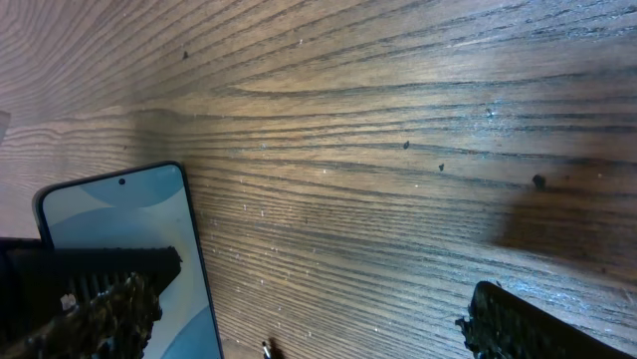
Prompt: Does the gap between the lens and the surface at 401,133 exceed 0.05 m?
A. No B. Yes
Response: B

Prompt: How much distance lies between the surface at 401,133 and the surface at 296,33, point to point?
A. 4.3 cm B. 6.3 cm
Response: B

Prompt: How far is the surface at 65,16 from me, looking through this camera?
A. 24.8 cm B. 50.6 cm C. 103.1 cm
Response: A

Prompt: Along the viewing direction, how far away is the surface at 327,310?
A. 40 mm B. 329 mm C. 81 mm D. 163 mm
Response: D

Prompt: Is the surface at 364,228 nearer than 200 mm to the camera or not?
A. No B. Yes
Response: B

